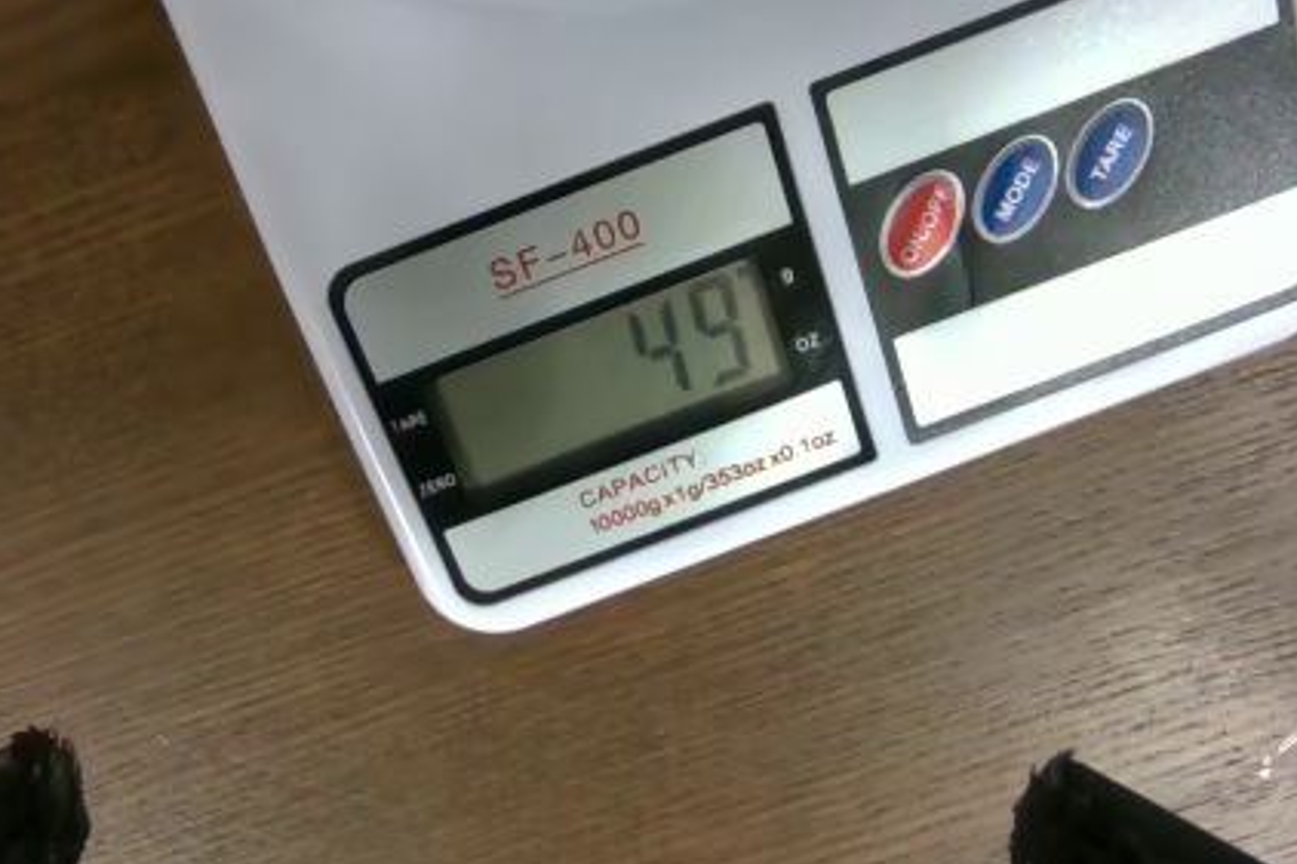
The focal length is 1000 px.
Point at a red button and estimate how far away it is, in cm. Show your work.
Position in the image: (923, 219)
Edges: (897, 276), (948, 174)
Size in the image = √((948 - 897)² + (276 - 174)²) = 114 px
Physical size ≈ 1.6 cm
Distance from the camera = focal length × physical size / size in the image = 1000 × 1.6 / 114 = 14.0 cm
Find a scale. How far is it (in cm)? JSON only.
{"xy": [766, 192], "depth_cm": 14.5}
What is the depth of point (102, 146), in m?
0.162
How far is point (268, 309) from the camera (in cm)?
16.6
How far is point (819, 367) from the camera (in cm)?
15.2
